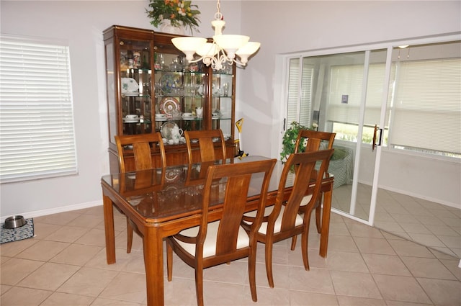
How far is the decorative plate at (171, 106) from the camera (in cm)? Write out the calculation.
Edges: (159, 106), (180, 106)
Real span ≈ 27.3 cm
Span in the image = 180 - 159 = 21 px
Focal length ≈ 300 px
Depth = focal length · real span / span in the image = 300 · 27.3 / 21 = 390.0 cm
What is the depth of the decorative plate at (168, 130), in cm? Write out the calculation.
Edges: (169, 121), (163, 138)
Real span ≈ 23.5 cm
Span in the image = √((169 - 163)² + (138 - 121)²) = 18 px
Depth = focal length · real span / span in the image = 300 · 23.5 / 18 = 391.7 cm
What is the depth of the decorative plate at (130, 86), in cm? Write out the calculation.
Edges: (121, 85), (139, 85)
Real span ≈ 21.0 cm
Span in the image = 139 - 121 = 18 px
Depth = focal length · real span / span in the image = 300 · 21.0 / 18 = 350.0 cm
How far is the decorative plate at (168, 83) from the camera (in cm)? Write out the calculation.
Edges: (158, 83), (181, 83)
Real span ≈ 29.2 cm
Span in the image = 181 - 158 = 23 px
Depth = focal length · real span / span in the image = 300 · 29.2 / 23 = 380.9 cm
